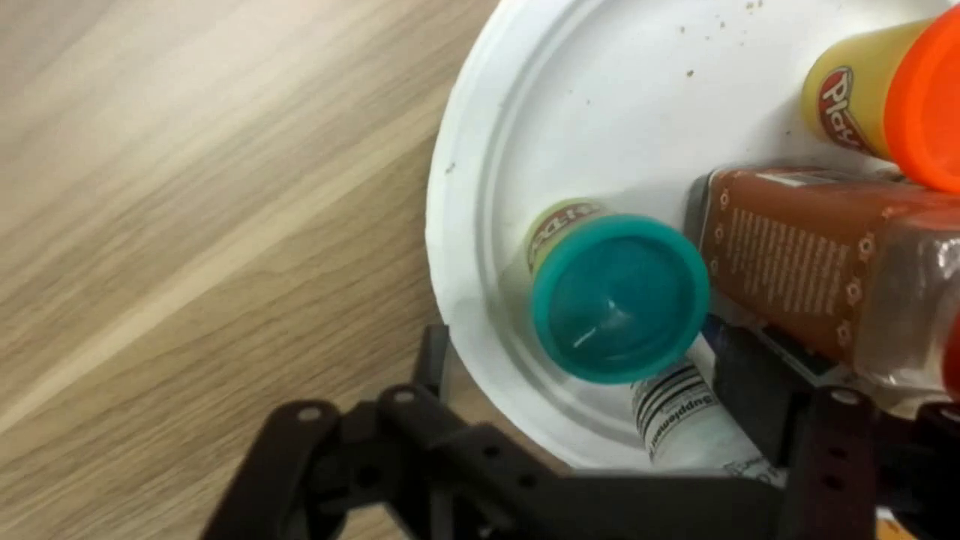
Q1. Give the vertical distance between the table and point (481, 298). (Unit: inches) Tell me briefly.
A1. It's 0.8 inches up.

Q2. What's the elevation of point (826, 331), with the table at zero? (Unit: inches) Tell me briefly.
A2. Its height is 3.4 inches.

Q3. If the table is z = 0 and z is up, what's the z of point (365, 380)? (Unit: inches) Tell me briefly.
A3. Its height is 0.0 inches.

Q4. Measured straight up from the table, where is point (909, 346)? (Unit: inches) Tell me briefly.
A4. It's 4.0 inches up.

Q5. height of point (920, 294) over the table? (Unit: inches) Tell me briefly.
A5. Its height is 4.0 inches.

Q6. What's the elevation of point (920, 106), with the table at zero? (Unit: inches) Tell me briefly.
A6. It's 2.3 inches up.

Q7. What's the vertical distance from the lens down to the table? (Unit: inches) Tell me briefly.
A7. It's 7.7 inches up.

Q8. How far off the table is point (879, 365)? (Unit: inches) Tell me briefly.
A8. Its height is 3.9 inches.

